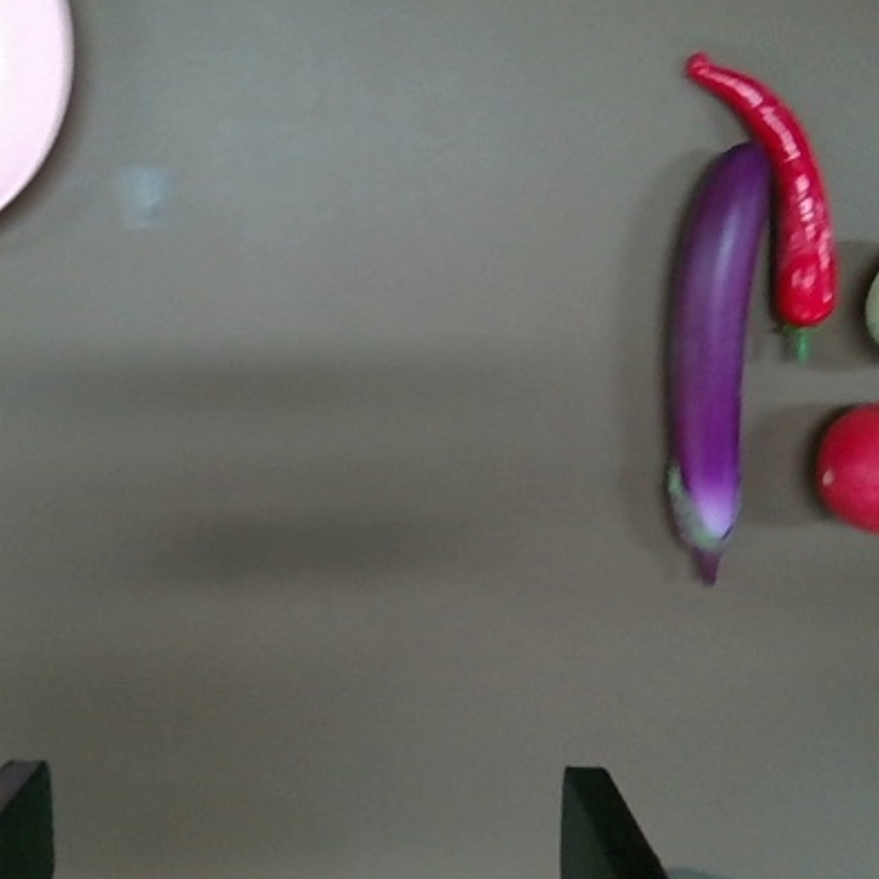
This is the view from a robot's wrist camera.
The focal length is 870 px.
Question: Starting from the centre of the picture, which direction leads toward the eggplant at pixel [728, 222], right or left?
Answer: right

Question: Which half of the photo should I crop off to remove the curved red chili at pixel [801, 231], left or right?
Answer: right

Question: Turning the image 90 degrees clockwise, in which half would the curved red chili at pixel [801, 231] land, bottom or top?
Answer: bottom

